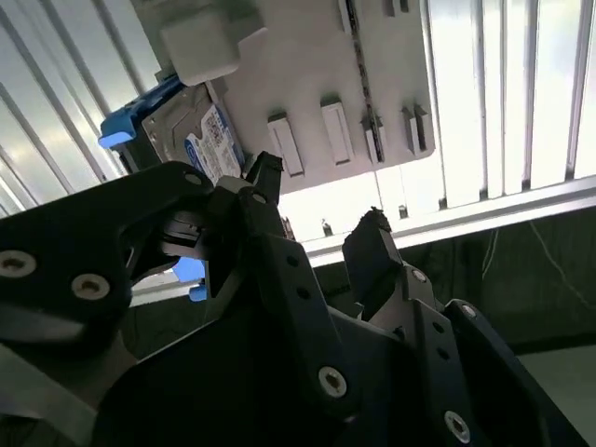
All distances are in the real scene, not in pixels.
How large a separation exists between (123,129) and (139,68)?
174 millimetres

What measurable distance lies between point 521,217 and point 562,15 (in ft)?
0.602

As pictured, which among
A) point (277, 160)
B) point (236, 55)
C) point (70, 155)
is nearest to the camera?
point (277, 160)

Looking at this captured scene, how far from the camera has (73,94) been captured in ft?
1.055

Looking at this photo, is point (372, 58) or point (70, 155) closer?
point (372, 58)

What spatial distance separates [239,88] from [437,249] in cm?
123.1

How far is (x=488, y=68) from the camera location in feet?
0.998

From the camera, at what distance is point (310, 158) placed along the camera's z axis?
1.113 feet

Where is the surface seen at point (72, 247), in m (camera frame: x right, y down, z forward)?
(-0.041, 0.005, 0.067)

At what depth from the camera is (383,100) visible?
31.2cm

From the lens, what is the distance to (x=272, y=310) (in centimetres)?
7.6

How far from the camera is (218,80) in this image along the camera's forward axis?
0.943 feet

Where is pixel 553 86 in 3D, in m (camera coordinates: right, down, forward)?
(0.218, -0.115, 0.310)

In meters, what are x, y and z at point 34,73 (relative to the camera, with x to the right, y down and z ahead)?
(-0.223, -0.127, 0.312)

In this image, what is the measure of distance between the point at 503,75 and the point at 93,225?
341mm

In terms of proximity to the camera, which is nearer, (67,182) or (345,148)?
(345,148)

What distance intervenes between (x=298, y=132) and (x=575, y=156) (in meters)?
0.261

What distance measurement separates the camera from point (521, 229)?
4.331ft

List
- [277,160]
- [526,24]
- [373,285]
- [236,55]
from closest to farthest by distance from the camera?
[373,285], [277,160], [236,55], [526,24]

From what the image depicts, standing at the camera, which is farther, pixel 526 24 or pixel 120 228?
pixel 526 24

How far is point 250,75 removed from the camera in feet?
0.991

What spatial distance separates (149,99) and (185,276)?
10.2 centimetres

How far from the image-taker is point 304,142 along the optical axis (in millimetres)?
331
